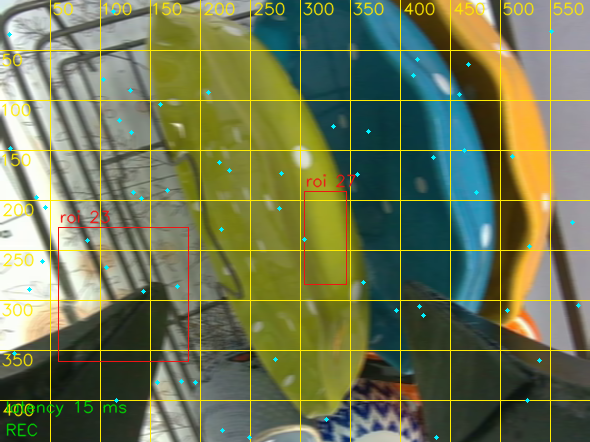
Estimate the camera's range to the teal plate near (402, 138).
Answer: Depth: 6.7 inches.
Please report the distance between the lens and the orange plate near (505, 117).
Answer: Approximately 5.8 inches.
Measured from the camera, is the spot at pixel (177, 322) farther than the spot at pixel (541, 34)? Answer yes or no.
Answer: no
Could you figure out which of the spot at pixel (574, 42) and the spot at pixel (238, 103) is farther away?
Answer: The spot at pixel (574, 42) is the more distant one.
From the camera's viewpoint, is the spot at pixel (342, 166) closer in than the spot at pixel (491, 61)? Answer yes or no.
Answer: no
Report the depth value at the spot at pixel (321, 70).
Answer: Roughly 8.7 inches from the viewpoint.
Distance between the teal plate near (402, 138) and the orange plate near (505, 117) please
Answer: Straight line: 1.4 inches.
